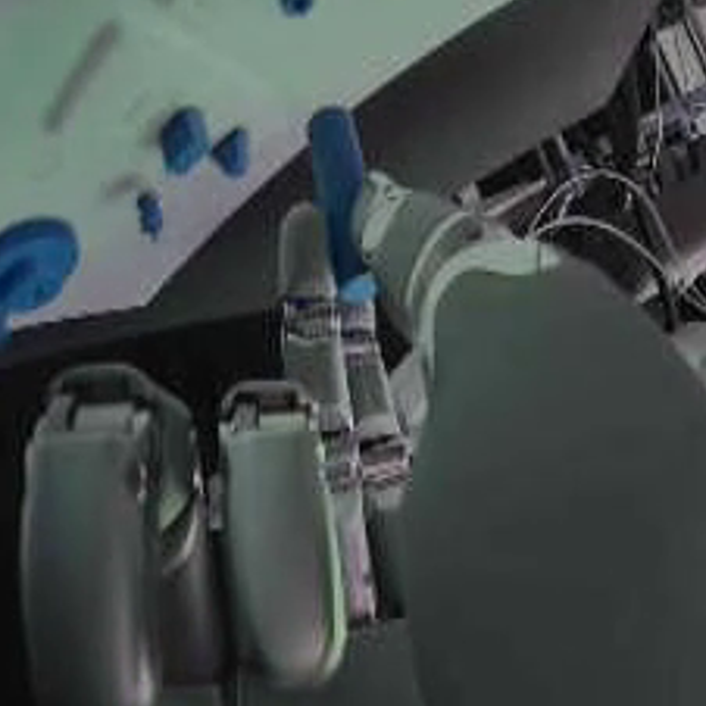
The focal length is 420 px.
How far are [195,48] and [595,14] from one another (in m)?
0.32

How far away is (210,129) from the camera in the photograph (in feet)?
0.70

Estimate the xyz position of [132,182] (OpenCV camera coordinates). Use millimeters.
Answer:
(-127, -75, 220)

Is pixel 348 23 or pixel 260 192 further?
pixel 260 192

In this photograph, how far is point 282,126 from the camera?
251 mm

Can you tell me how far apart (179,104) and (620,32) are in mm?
408

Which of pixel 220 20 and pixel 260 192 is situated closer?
pixel 220 20

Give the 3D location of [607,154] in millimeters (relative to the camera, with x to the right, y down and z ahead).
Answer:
(429, -286, 609)

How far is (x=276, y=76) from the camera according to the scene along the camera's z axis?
0.667ft

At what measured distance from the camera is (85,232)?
0.23 meters

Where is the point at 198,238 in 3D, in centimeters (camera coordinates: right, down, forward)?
(-12.9, -7.4, 33.7)

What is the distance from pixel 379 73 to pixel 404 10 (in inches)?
2.01

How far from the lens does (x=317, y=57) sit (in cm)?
20.5

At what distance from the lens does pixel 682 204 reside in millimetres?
1080

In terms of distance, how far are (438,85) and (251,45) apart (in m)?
0.18

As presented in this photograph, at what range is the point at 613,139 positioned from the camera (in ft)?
1.93

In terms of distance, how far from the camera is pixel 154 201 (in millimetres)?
222

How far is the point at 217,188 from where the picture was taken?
0.921ft

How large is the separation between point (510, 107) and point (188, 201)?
330mm

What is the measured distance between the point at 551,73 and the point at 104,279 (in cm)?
42.9
